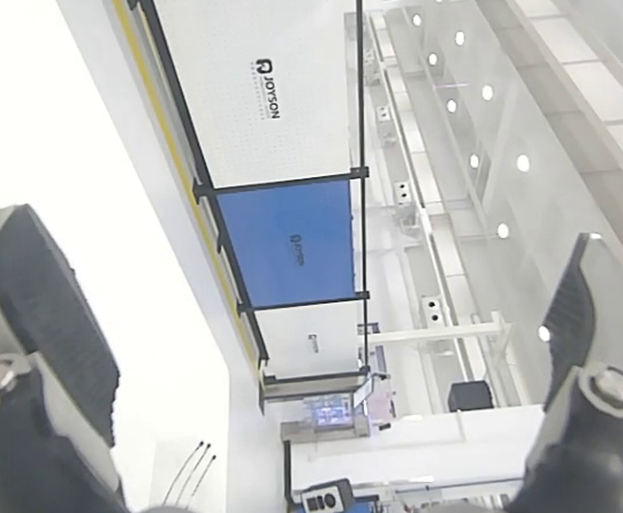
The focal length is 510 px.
Q: Which of the point at (x=255, y=444) or the point at (x=325, y=52) is the shorter distance from the camera?
A: point at (x=325, y=52)
Q: dist the point at (x=325, y=52) to the point at (x=255, y=444)? In centimetres, please. Number only.
A: 228
Q: Does the point at (x=346, y=281) or the point at (x=210, y=511) sit farther from the camera?
A: point at (x=346, y=281)
